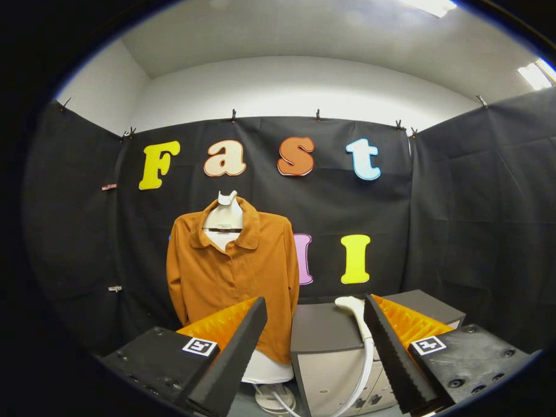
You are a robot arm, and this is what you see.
nearest pick (point (365, 294), the white mannequin torso @ (224, 219)) - the white mannequin torso @ (224, 219)
closer to viewer the orange-brown shirt @ (232, 273) vs the grey box @ (326, 338) - the grey box
point (244, 274) camera distance - 0.571 metres
depth of point (371, 99) - 1.115 metres
relative depth point (339, 297) wrt point (460, 224) - 0.264 metres
